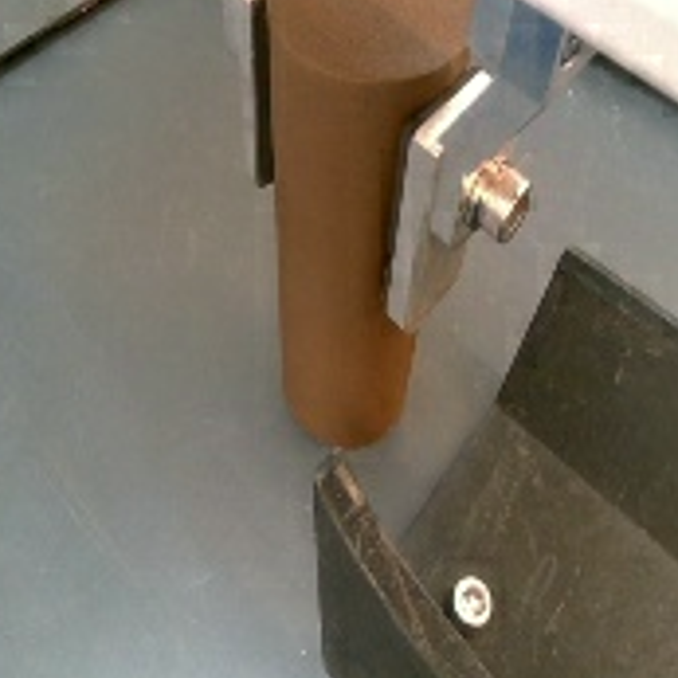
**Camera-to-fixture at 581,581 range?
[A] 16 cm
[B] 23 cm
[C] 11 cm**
[A]

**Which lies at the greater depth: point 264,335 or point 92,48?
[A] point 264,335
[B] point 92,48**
[B]

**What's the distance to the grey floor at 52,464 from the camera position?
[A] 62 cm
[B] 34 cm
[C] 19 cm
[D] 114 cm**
[C]

